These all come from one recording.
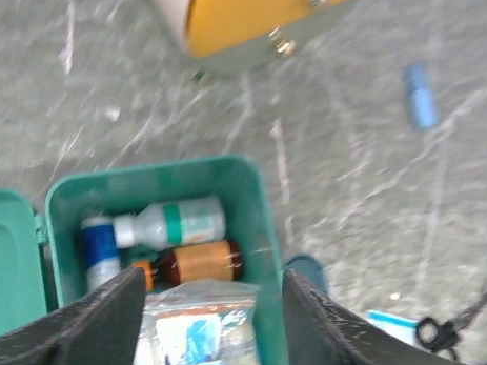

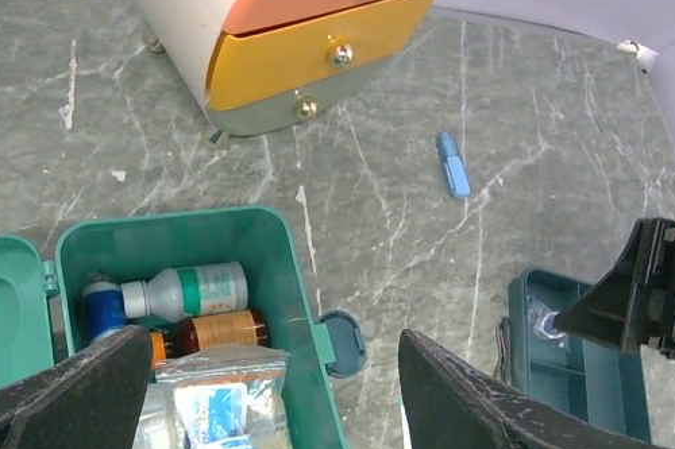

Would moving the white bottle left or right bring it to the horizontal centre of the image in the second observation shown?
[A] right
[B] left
[A] right
